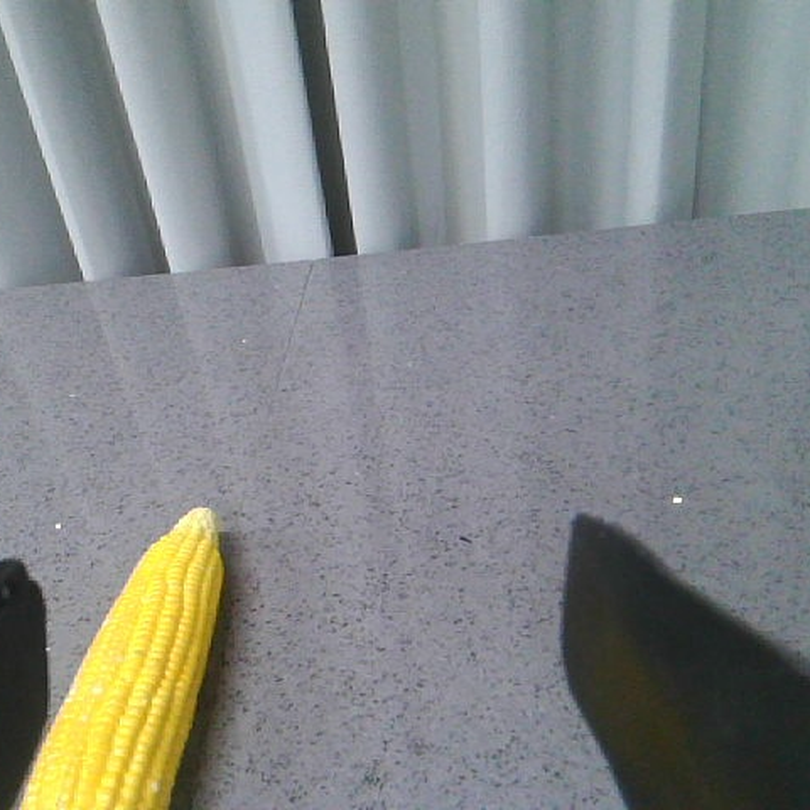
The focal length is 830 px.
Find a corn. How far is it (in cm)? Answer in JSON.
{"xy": [108, 755], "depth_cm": 29.6}
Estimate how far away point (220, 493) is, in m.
0.482
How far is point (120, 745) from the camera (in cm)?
29.9
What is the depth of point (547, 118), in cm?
66.6
